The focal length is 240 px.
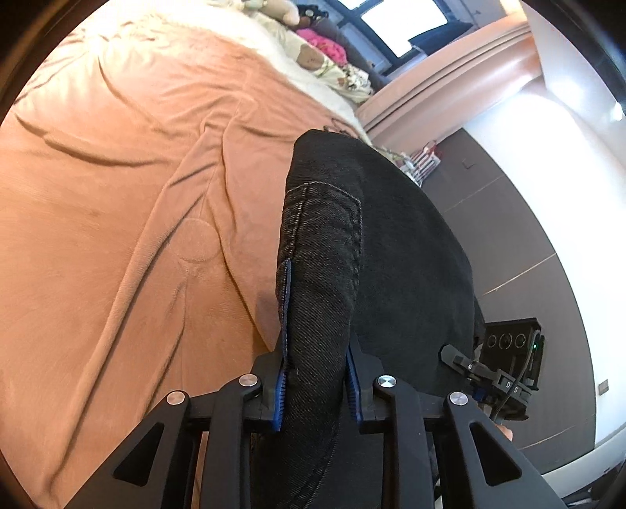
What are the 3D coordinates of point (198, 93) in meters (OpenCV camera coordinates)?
(-0.216, -0.333, 0.325)

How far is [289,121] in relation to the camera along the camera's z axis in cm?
51.2

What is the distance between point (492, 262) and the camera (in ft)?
4.368

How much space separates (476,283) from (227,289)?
1694mm

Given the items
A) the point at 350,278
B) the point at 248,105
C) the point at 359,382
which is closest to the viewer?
the point at 359,382

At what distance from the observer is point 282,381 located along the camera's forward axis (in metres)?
0.080

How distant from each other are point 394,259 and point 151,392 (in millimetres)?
205

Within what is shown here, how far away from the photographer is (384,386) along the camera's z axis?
0.073 m

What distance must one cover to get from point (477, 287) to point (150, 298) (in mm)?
1771

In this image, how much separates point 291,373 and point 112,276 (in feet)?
0.560

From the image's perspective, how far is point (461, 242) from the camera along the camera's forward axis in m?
1.524

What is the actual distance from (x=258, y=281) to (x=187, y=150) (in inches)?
8.11

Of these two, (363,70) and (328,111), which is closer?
(328,111)

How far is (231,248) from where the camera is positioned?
0.251 meters

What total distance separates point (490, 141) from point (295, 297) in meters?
2.234

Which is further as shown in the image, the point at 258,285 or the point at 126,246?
the point at 258,285

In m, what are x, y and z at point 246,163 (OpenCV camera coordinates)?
(-0.102, -0.164, 0.336)

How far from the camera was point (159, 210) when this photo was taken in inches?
8.09

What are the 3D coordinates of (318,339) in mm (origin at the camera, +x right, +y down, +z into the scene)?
(2, 26, 90)

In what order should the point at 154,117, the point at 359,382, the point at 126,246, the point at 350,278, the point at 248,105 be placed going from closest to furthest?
the point at 359,382 → the point at 350,278 → the point at 126,246 → the point at 154,117 → the point at 248,105

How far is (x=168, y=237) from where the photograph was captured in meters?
0.201

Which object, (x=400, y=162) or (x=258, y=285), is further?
(x=400, y=162)

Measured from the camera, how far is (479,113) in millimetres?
1330
